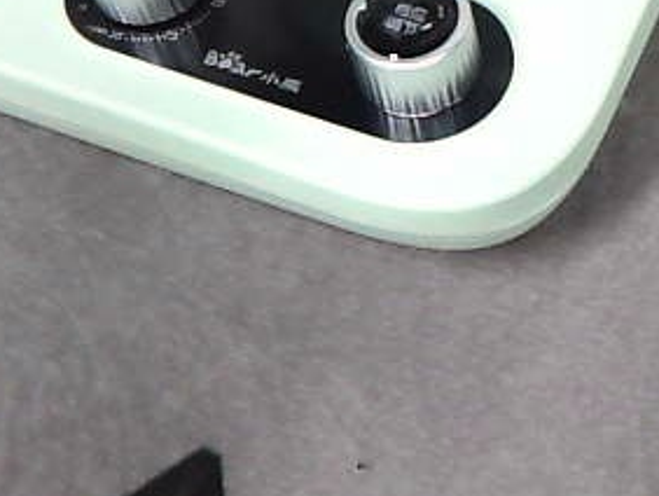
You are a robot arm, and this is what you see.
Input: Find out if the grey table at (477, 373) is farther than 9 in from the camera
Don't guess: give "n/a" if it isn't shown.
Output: Yes
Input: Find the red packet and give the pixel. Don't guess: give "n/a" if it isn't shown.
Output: n/a
